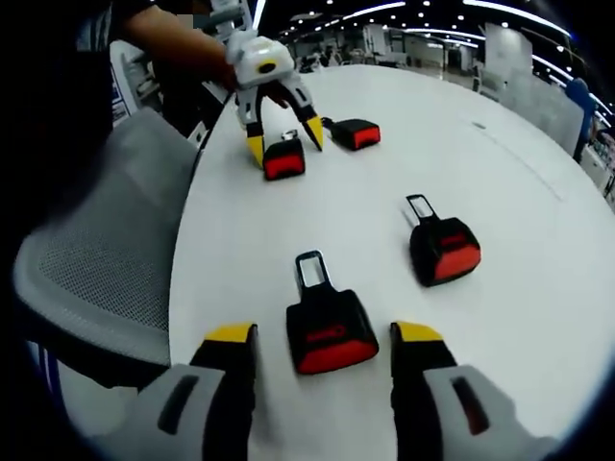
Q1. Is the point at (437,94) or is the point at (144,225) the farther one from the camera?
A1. point at (437,94)

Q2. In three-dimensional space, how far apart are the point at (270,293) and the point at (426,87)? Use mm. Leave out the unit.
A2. 878

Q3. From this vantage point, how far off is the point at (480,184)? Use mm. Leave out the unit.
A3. 191

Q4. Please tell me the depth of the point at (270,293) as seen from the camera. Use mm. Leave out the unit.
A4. 155

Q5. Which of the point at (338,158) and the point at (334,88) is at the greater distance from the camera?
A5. point at (334,88)

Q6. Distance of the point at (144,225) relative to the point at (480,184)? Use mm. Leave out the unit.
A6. 442

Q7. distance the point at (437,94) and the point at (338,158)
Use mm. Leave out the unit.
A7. 601

